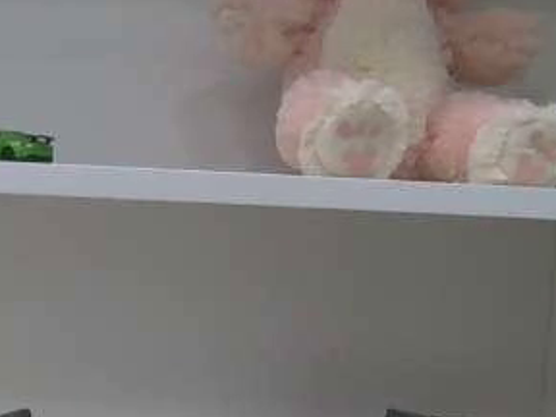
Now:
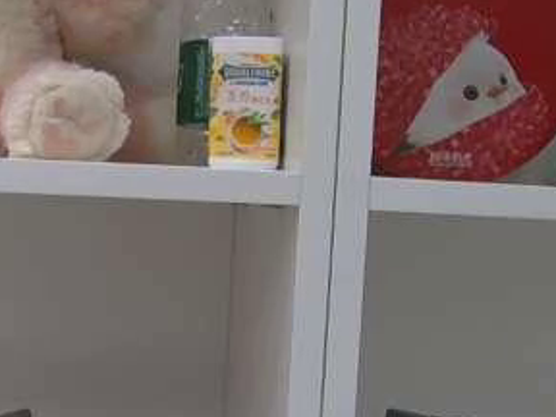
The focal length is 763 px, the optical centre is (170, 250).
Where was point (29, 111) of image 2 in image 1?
[505, 142]
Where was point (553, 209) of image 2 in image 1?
out of view
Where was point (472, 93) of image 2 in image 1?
out of view
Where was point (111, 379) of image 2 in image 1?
[438, 384]
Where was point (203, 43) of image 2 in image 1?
out of view
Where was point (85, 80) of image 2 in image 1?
out of view
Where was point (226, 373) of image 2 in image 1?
[550, 379]
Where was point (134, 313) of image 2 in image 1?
[461, 323]
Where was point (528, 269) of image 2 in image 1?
out of view
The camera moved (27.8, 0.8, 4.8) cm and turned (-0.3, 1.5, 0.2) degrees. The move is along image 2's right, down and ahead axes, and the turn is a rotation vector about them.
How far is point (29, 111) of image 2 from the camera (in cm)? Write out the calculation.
Match in image 1: (505, 142)
Lens distortion: small
Corrected for the turn = (505, 142) rotated by (0.3, -1.5, -0.2) degrees = (481, 138)
Parallax in x = 481 − 29 = 452 px
Pixels from centre = 481 − 170 = 311 px
Depth = (focal length × move right − pixels from centre × move ahead) / parallax = (763 × 27.8 − 311 × 4.8) / 452 = (21211.4 − 1492.8) / 452 = 19718.6 / 452 = 43.6 cm
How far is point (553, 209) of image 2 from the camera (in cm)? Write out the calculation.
Match in image 1: out of view, so can't triangulate
Estimated depth ≈ 41.7 cm
